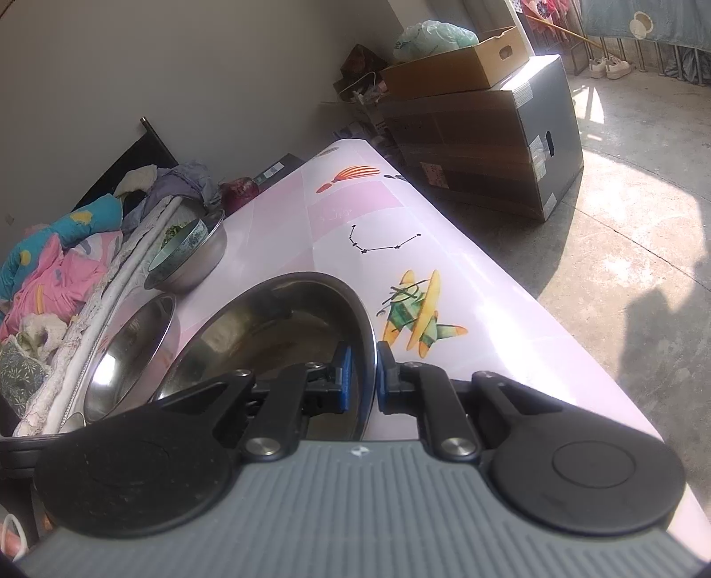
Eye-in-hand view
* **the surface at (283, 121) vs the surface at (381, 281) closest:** surface at (381, 281)
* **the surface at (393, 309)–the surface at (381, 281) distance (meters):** 0.03
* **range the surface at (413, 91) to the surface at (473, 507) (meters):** 1.05
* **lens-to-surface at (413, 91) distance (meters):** 0.90
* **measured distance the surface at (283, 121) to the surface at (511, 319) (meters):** 1.95
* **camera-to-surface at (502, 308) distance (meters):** 0.18
